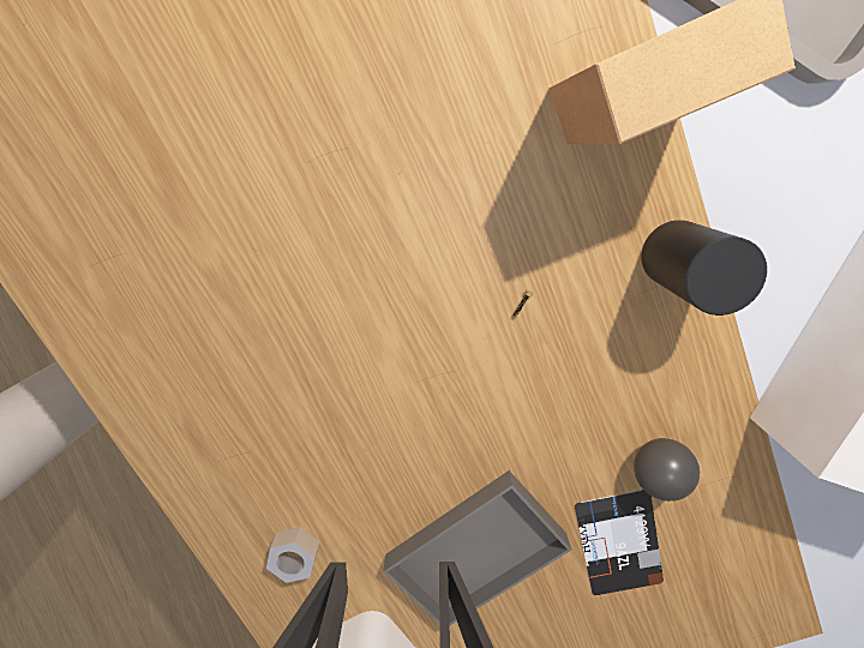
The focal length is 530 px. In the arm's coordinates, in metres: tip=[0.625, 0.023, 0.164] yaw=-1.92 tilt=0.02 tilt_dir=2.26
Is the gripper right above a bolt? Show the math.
Bolt: pixel (522, 303)
Spot straight below the gripper: (423, 295)
Gap right in the picture ≈ 0.061 m
Gap up in the picture ≈ -0.004 m
Picture right, in the arm's axes = (cos(yaw), sin(yaw)) = (cos(-1.92), sin(-1.92)) = (-0.342, -0.940)
Picture up, in the arm's axes = (-sin(yaw), cos(yaw)) = (0.940, -0.342)
Move = gap right × picture right + gap up × picture up = 0.061 × (-0.342, -0.940) + (-0.004) × (0.940, -0.342) = (-0.025, -0.056) m
Goal = tip + move = (0.625, 0.023) + (-0.025, -0.056) = (0.600, -0.033) m
Length of the move = √((-0.025)² + (-0.056)²) = 0.061 m
Lined up (within 0.02 m)? 0.061 ≥ 0.02, so no
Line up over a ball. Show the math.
Ball: pixel (666, 469)
Spot straight below the gripper: (423, 295)
Gap right in the picture ≈ 0.150 m
Gap up in the picture ≈ -0.104 m
Picture right, in the arm's axes = (cos(yaw), sin(yaw)) = (cos(-1.92), sin(-1.92)) = (-0.342, -0.940)
Picture up, in the arm's axes = (-sin(yaw), cos(yaw)) = (0.940, -0.342)
Move = gap right × picture right + gap up × picture up = 0.150 × (-0.342, -0.940) + (-0.104) × (0.940, -0.342) = (-0.149, -0.105) m
Goal = tip + move = (0.625, 0.023) + (-0.149, -0.105) = (0.476, -0.082) m
Length of the move = √((-0.149)² + (-0.105)²) = 0.182 m
Lined up before moving (within 0.02 m)? 0.182 ≥ 0.02, so no
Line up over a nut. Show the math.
Nut: pixel (289, 563)
Spot straight below the gripper: (423, 295)
Gap right in the picture ≈ -0.102 m
Gap up in the picture ≈ -0.202 m
Picture right, in the arm's axes = (cos(yaw), sin(yaw)) = (cos(-1.92), sin(-1.92)) = (-0.342, -0.940)
Picture up, in the arm's axes = (-sin(yaw), cos(yaw)) = (0.940, -0.342)
Move = gap right × picture right + gap up × picture up = -0.102 × (-0.342, -0.940) + (-0.202) × (0.940, -0.342) = (-0.155, 0.165) m
Goal = tip + move = (0.625, 0.023) + (-0.155, 0.165) = (0.470, 0.188) m
Length of the move = √((-0.155)² + 0.165²) = 0.226 m
Lined up before moving (within 0.02 m)? 0.226 ≥ 0.02, so no
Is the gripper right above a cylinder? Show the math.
Cylinder: pixel (705, 265)
Spot straight below the gripper: (423, 295)
Gap right in the picture ≈ 0.141 m
Gap up in the picture ≈ 0.031 m
Picture right, in the arm's axes = (cos(yaw), sin(yaw)) = (cos(-1.92), sin(-1.92)) = (-0.342, -0.940)
Picture up, in the arm's axes = (-sin(yaw), cos(yaw)) = (0.940, -0.342)
Move = gap right × picture right + gap up × picture up = 0.141 × (-0.342, -0.940) + 0.031 × (0.940, -0.342) = (-0.019, -0.143) m
Goal = tip + move = (0.625, 0.023) + (-0.019, -0.143) = (0.606, -0.120) m
Length of the move = √((-0.019)² + (-0.143)²) = 0.144 m
Lined up (within 0.02 m)? 0.144 ≥ 0.02, so no
